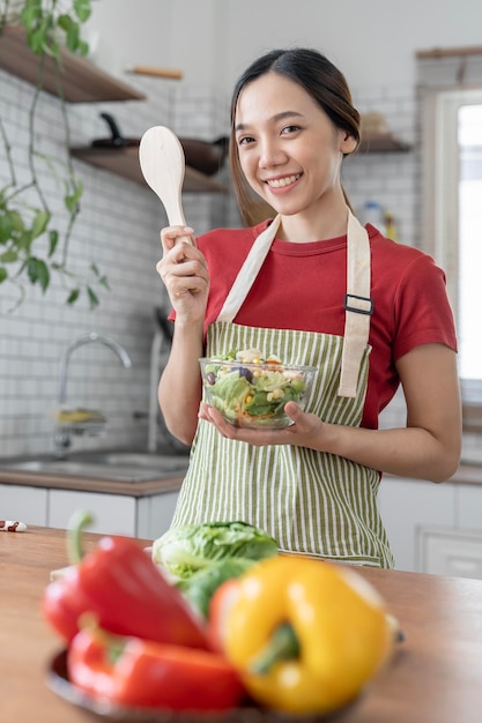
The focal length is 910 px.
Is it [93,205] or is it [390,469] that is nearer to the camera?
[390,469]

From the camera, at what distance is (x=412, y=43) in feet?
13.7

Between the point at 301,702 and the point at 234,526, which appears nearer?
the point at 301,702

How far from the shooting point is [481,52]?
4.02 metres

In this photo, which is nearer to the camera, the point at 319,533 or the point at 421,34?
the point at 319,533

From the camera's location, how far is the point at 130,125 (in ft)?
13.1

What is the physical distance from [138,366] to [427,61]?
6.29 feet

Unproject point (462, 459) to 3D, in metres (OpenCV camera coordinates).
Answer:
(0.97, 0.43, 3.95)

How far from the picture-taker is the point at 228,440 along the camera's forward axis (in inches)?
63.9

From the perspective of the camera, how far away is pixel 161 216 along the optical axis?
14.1 feet

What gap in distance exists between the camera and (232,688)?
1.99ft

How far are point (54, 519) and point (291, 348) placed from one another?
1.40 meters

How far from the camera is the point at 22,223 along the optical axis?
109 inches

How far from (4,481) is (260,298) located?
4.68ft

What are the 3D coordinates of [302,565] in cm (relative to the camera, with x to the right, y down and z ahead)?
(4, 14, 62)

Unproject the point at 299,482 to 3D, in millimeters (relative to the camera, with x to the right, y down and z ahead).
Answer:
(101, 208, 1556)

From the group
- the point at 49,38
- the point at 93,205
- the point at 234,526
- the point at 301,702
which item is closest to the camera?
the point at 301,702

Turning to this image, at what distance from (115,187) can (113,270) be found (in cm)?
36

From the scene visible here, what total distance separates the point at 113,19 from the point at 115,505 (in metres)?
2.22

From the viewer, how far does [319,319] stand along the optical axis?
5.44ft

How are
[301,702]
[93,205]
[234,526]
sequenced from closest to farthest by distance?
[301,702], [234,526], [93,205]

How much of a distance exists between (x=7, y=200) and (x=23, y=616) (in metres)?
2.08

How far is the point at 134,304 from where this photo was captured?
407 cm
